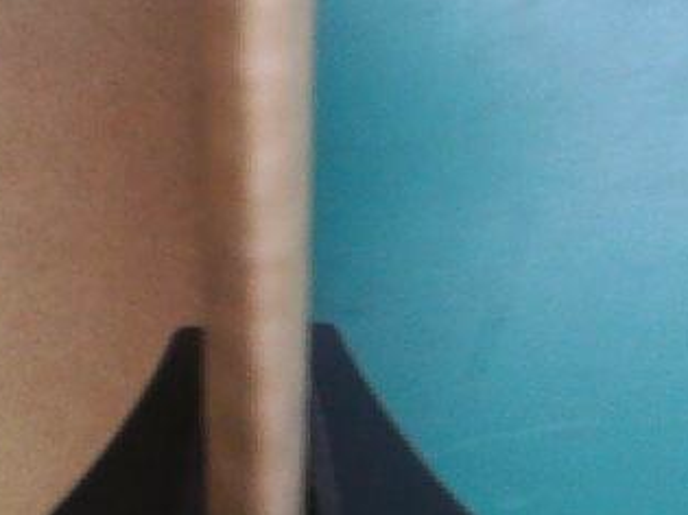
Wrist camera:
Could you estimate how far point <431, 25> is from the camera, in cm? Roughly 18.2 centimetres from the viewpoint.
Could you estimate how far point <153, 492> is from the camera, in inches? Looks like 3.4 inches.
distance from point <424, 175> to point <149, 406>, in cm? approx 10.2 centimetres
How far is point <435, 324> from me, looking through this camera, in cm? Depth: 20.2 centimetres.
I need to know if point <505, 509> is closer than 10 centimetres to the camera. no
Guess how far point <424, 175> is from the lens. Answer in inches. About 7.5 inches from the camera.
